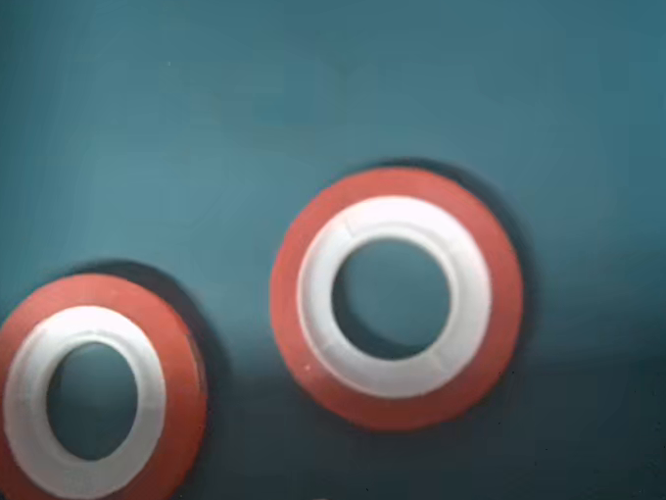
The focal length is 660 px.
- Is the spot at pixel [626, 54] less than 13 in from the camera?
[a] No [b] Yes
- [b] Yes
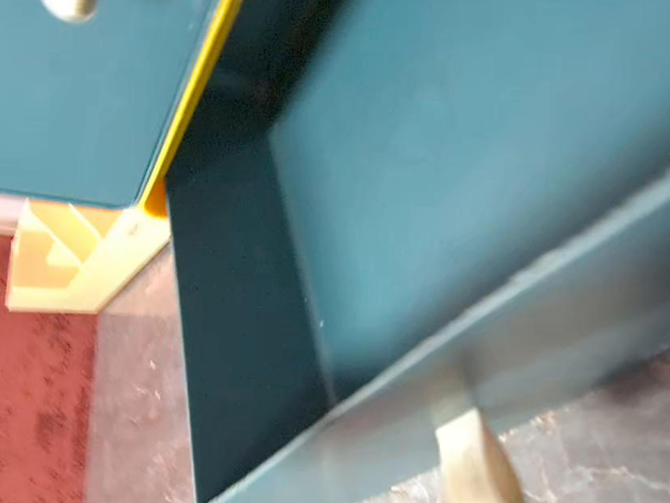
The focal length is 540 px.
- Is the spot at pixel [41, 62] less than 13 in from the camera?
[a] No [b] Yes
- [b] Yes
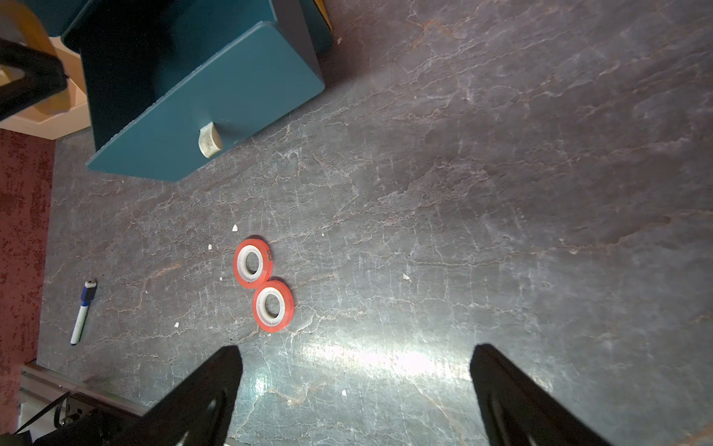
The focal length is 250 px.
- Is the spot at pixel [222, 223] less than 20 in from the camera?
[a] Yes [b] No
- [a] Yes
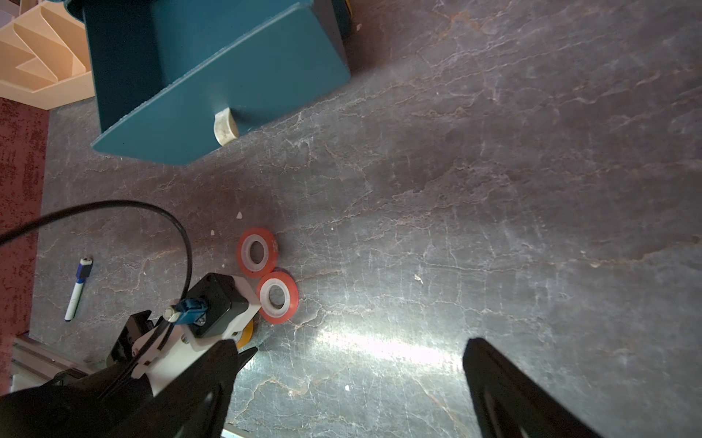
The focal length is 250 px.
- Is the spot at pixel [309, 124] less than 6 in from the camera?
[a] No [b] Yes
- [a] No
